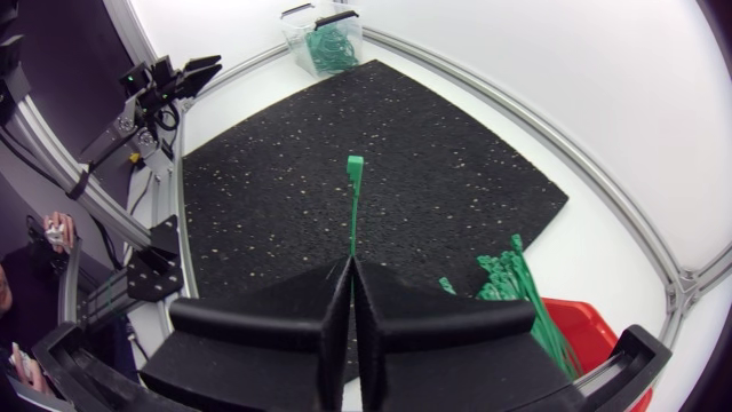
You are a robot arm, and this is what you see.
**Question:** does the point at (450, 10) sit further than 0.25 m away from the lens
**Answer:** yes

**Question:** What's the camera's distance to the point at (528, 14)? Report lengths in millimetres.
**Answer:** About 317 mm.

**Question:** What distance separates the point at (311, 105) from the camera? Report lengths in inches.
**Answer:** Somewhere near 22.5 in.

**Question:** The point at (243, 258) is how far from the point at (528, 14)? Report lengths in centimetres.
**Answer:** It comes to 66.4 cm.

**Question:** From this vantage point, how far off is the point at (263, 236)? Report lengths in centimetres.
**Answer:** That's 38.5 cm.

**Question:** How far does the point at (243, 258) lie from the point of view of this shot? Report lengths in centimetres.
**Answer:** The point at (243, 258) sits about 36.7 cm away.

